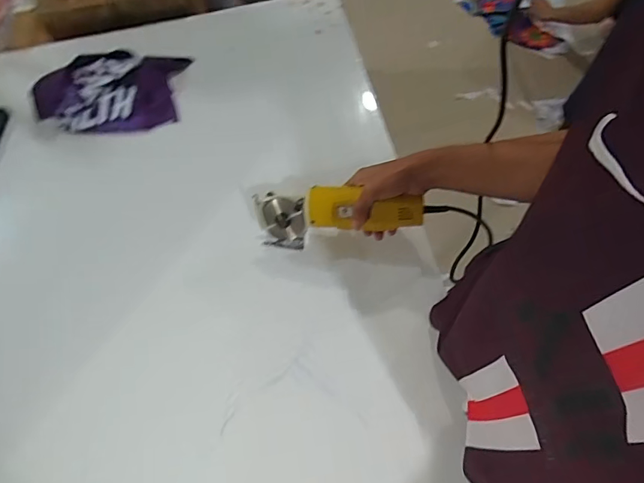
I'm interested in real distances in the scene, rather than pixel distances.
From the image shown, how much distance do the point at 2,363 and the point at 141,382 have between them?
0.606ft

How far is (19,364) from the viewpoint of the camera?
62.5 cm

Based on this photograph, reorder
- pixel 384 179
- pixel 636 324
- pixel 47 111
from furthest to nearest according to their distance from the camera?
pixel 47 111 > pixel 384 179 > pixel 636 324

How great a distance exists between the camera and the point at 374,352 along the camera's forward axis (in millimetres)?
659

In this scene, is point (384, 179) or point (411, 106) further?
point (411, 106)

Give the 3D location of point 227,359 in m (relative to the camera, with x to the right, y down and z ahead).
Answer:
(-0.135, 0.170, 0.654)

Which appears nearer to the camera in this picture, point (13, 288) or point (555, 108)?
point (13, 288)

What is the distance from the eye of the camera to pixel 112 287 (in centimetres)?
67.5

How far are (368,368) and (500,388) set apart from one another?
25.6 cm

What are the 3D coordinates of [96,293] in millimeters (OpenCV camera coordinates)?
(-328, 76, 669)

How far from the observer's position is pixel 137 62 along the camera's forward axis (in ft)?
2.83

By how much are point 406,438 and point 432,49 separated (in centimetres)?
160.4

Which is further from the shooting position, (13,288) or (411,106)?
(411,106)

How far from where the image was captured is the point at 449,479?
0.57 m

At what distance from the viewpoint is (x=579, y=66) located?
5.889ft

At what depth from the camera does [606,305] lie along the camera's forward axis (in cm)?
26.5

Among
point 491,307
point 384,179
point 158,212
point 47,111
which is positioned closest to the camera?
point 491,307

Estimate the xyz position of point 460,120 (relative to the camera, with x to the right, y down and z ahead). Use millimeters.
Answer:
(542, -472, 1736)

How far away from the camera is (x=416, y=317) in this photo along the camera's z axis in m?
0.65

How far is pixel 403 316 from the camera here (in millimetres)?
658

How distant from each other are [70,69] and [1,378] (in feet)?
1.85

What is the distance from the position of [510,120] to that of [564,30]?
0.44 m

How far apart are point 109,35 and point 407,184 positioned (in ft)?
2.29
